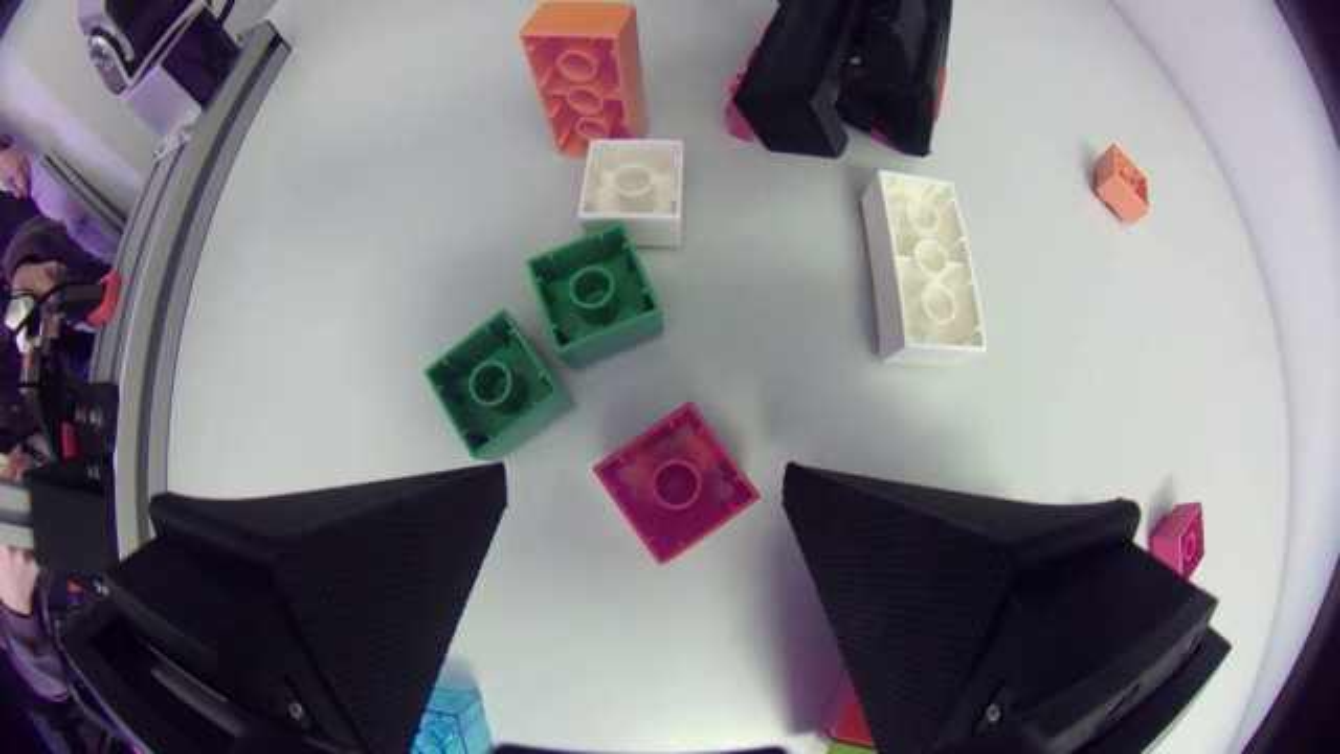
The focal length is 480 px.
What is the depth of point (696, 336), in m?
0.152
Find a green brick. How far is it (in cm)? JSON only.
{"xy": [524, 390], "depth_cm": 13.8}
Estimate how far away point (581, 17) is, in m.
0.115
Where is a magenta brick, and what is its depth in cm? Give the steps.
Pixel: (673, 478)
Edges: (626, 518), (725, 448)
Size in pixels = √((725 - 626)² + (518 - 448)²) = 121 px
Real size ≈ 3.1 cm
Depth = focal length · real size / size in pixels = 480 · 3.1 / 121 = 12.3 cm
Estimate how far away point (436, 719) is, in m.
0.106
